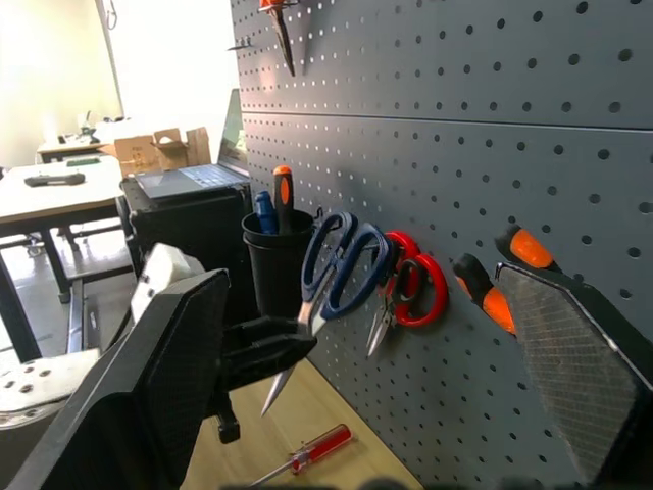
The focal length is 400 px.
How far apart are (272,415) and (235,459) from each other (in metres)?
0.078

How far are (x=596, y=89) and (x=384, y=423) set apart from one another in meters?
0.407

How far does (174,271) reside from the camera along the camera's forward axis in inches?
9.20

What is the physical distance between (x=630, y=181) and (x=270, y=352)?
232 millimetres

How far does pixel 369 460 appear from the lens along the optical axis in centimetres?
47.2

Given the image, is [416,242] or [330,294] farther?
[416,242]

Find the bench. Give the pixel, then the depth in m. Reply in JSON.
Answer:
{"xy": [305, 407], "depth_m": 0.560}

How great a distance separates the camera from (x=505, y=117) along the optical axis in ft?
0.818

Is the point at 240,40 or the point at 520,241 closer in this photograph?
the point at 520,241

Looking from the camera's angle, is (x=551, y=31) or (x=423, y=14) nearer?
(x=551, y=31)

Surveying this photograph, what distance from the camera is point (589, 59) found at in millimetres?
203

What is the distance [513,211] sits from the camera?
0.853 feet

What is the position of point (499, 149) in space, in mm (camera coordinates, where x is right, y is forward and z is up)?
(115, 258, 62)

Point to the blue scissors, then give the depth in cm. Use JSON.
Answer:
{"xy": [340, 268], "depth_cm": 30.4}

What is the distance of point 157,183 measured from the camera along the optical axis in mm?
949

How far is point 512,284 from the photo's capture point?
0.101 m

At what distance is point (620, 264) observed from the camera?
212 millimetres

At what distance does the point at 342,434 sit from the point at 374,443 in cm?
4.2

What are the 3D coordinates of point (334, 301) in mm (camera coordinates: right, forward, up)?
(10, 299, -41)

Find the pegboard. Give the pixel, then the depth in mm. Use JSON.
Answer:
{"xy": [491, 134], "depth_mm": 261}

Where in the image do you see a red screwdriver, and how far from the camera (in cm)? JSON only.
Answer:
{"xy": [305, 453], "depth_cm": 47.2}
